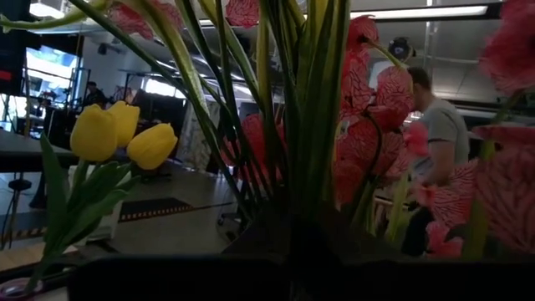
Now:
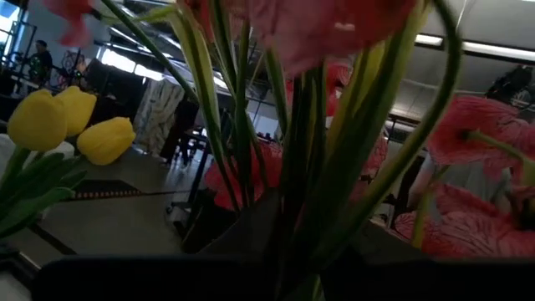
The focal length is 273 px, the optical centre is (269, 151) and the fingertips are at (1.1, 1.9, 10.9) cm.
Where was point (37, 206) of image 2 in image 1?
[99, 211]
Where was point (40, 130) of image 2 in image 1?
[95, 140]
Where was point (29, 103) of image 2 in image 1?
[84, 116]
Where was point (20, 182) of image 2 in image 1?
[83, 193]
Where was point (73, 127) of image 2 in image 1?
[123, 138]
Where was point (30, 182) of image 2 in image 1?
[91, 193]
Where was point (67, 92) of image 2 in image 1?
[115, 107]
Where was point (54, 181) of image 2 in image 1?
[111, 187]
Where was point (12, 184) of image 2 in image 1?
[78, 195]
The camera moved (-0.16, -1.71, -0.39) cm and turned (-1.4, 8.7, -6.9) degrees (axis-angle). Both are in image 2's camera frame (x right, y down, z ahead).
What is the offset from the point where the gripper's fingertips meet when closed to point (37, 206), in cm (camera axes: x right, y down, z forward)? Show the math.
In image 1: (99, 211)
Lens distortion: small
With the camera's turn undone = (99, 211) rotated by (1.4, -8.7, 6.9) degrees = (29, 185)
Shift in y = 185 - 206 = -21 px
Pixels from centre = 185 - 151 = 34 px
Depth = (focal length · move down - pixels from centre · move ahead) / shift = (273 · (-1.71) - 34 · (-0.39)) / (-21) = (-466.83 - (-13.26)) / (-21) = -453.57 / (-21) = 21.6 cm
Right of the camera ≈ -18.7 cm
Down from the camera ≈ 4.4 cm
From the fingertips = (right, down, depth) - fingertips = (-18.7, 4.4, 21.6) - (1.1, 1.9, 10.9) = (-19.8, 2.5, 10.7) cm
If I closed now, would that point be between the fingertips? no
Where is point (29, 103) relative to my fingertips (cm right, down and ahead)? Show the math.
In image 1: (84, 116)
Lens distortion: small
With the camera's turn undone = (84, 116) rotated by (1.4, -8.7, 6.9) degrees = (22, 77)
Shift in y = 77 - 103 = -26 px
Pixels from centre = 77 - 151 = -74 px
Depth = (focal length · move down - pixels from centre · move ahead) / shift = (273 · (-1.71) - (-74) · (-0.39)) / (-26) = (-466.83 - 28.86) / (-26) = -495.69 / (-26) = 19.1 cm
Right of the camera ≈ -17.0 cm
Down from the camera ≈ -3.5 cm
From the fingertips = (right, down, depth) - fingertips = (-17.0, -3.5, 19.1) - (1.1, 1.9, 10.9) = (-18.1, -5.4, 8.2) cm
If I closed now, would that point be between the fingertips? no
